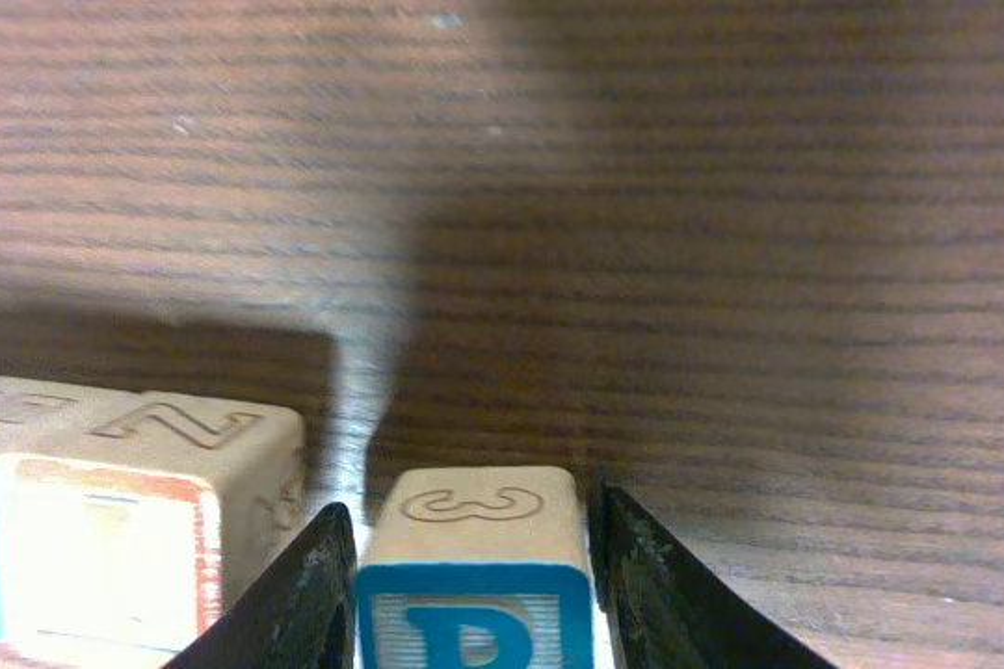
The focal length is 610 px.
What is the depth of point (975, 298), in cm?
8.9
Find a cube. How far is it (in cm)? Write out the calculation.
Location: (475, 591)
Edges: (361, 567), (586, 567)
Size in pixels = 586 - 361 = 225 px
Actual size ~ 2.8 cm
Distance from the camera = focal length * actual size / size in pixels = 610 * 2.8 / 225 = 7.6 cm
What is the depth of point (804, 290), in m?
0.091
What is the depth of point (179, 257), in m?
0.102
